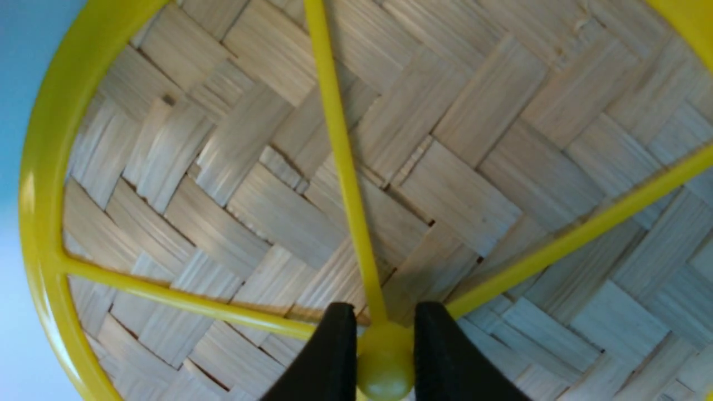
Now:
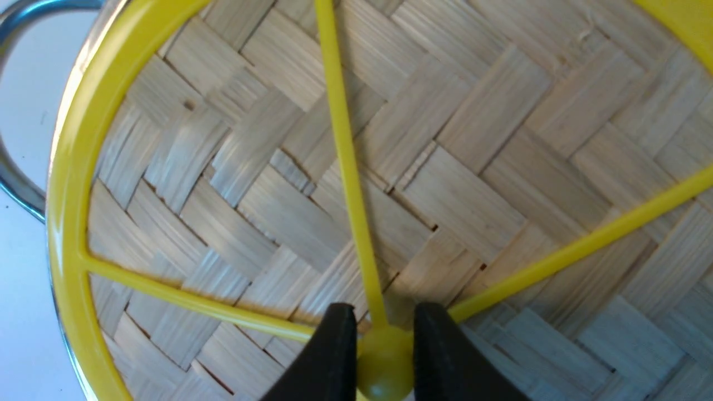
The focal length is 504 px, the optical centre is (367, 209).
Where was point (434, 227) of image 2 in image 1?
moved
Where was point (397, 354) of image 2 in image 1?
moved
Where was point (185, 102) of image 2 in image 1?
moved
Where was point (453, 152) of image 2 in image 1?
moved
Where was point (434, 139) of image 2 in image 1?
moved
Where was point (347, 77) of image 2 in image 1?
moved
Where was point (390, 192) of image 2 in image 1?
moved
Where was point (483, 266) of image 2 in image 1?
moved
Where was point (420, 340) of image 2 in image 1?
on the gripper
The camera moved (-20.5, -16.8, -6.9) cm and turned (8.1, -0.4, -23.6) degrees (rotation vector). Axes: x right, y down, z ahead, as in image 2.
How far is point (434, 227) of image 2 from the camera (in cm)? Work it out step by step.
Same point in image 1: it moved, so can't triangulate
Depth ≈ 10.9 cm
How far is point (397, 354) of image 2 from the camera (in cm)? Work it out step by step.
Same point in image 1: it moved, so can't triangulate
Depth ≈ 10.7 cm
